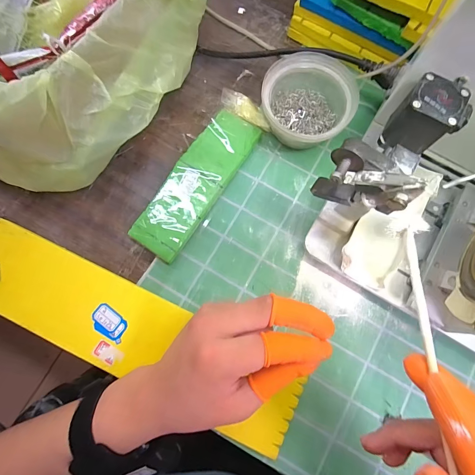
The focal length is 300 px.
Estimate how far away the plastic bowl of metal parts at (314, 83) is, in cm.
34.0
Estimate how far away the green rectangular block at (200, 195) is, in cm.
33.3
